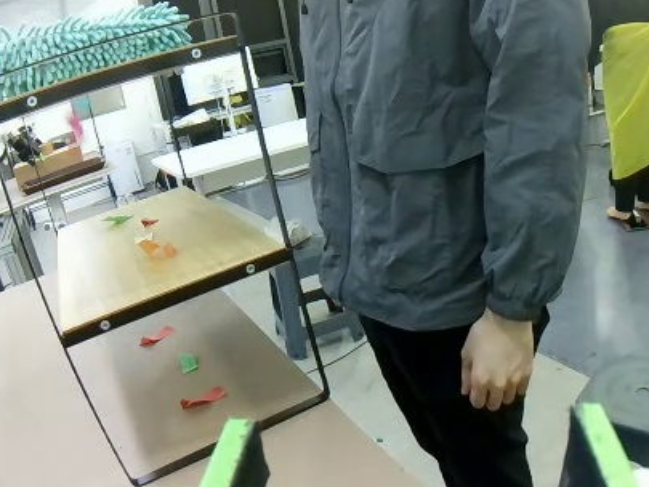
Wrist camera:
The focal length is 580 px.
What is the distance between the camera and pixel (x=632, y=311)?
80.5 in
Do you think pixel (x=542, y=354) or pixel (x=133, y=444) is closer to the camera?
pixel (x=133, y=444)
distance camera pixel (x=620, y=178)
109.8 in
Next: pixel (x=409, y=172) or pixel (x=201, y=446), which is closer to the camera?
pixel (x=201, y=446)
How far from the camera would you say pixel (x=205, y=358) is?
27.0 in
